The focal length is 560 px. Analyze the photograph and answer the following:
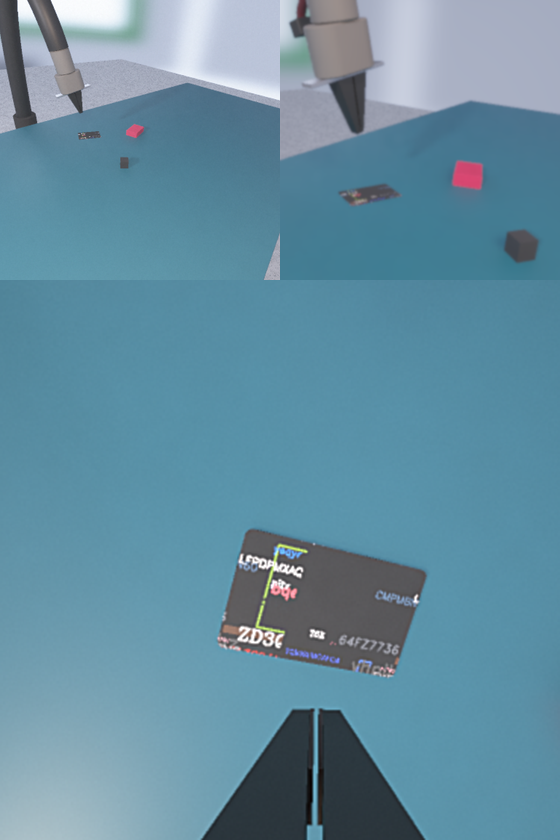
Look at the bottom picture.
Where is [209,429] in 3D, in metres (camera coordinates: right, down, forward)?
(-0.027, -0.051, 0.222)

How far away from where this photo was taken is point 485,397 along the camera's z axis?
238mm

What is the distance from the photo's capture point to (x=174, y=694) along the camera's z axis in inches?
9.67

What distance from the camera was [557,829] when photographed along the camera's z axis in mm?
305

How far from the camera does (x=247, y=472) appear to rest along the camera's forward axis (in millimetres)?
228

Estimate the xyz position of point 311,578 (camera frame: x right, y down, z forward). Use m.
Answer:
(0.014, 0.008, 0.243)

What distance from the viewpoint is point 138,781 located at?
253mm

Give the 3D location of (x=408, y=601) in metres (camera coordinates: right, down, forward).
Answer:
(0.059, 0.019, 0.254)

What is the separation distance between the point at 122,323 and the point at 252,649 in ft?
0.46

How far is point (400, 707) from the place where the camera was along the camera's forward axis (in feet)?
0.88

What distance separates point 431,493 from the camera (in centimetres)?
24.4

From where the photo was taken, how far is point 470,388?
236 millimetres

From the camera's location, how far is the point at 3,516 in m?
0.22
